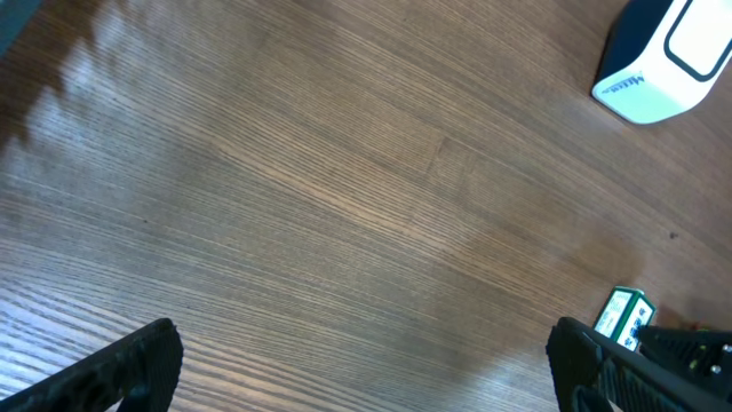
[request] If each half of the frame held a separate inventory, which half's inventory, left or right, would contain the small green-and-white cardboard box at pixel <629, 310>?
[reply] right
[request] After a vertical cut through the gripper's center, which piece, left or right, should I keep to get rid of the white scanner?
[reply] left
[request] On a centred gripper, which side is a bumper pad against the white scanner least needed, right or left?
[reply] left
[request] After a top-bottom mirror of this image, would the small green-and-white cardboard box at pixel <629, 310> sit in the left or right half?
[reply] right
